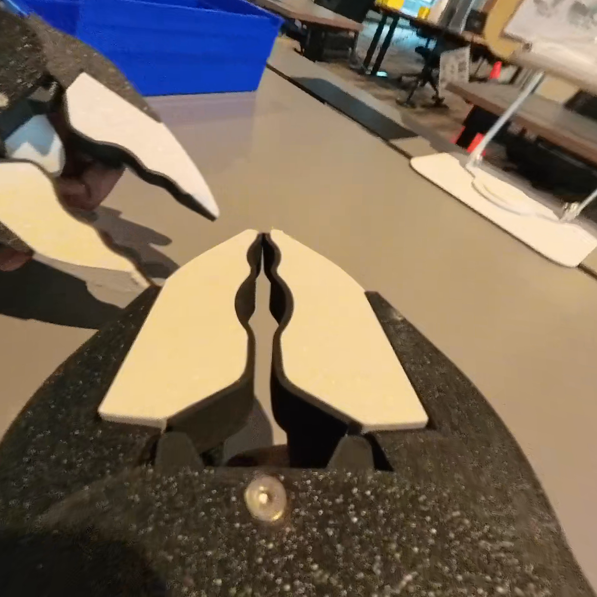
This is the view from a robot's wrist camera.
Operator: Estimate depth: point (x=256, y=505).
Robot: 57 millimeters
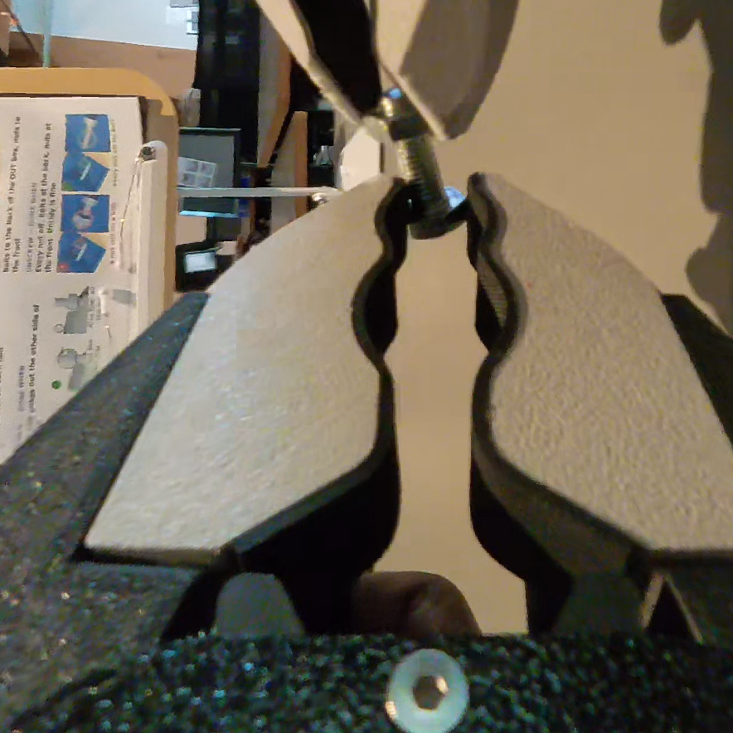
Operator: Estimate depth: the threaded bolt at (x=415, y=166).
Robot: 124 millimeters
